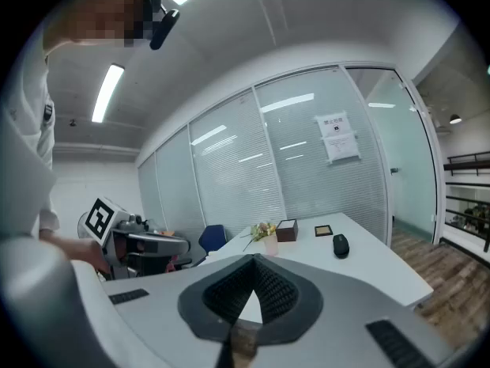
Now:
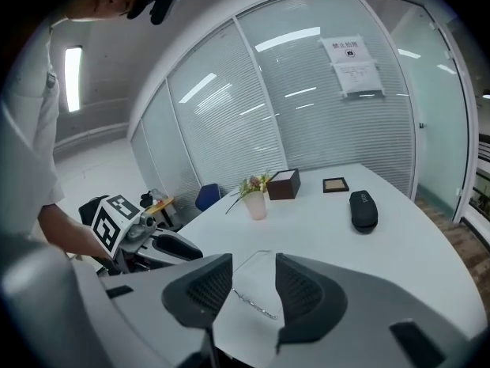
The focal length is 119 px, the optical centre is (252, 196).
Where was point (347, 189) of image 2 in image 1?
[331, 233]
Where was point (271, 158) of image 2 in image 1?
[272, 206]
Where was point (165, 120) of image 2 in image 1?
[181, 159]
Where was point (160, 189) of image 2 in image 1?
[158, 221]
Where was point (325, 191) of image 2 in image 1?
[316, 235]
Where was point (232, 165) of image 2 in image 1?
[239, 210]
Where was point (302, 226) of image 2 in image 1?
[304, 258]
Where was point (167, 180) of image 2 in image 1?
[170, 213]
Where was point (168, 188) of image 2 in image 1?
[169, 222]
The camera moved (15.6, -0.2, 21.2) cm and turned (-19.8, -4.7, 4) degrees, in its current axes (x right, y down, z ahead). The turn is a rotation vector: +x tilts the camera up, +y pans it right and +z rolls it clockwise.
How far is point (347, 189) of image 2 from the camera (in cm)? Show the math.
In image 1: (331, 233)
Lens distortion: too large to triangulate
Estimated depth ≈ 43.5 cm
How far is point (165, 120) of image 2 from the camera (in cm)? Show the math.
In image 1: (181, 159)
Lens distortion: too large to triangulate
Estimated depth ≈ 130.1 cm
